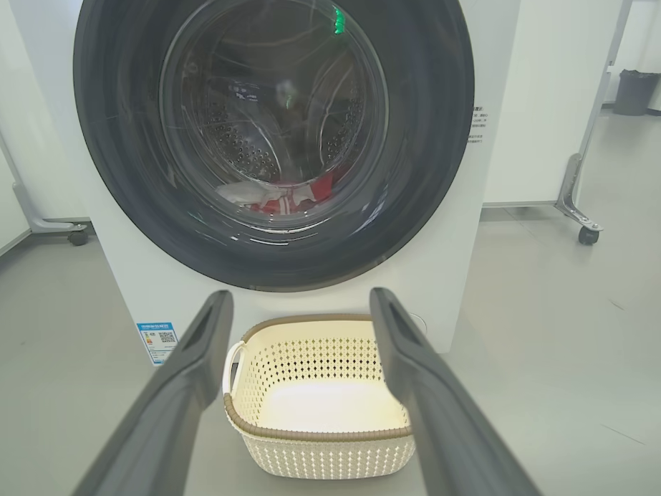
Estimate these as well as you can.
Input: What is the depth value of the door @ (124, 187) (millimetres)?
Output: Looks like 433 mm.
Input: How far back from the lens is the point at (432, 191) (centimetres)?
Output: The point at (432, 191) sits about 45.8 cm away.
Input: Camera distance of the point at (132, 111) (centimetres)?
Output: Roughly 40.7 cm.
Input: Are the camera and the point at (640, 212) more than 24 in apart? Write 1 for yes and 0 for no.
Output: 1
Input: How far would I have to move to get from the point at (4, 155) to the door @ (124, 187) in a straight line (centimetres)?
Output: About 96.8 cm.
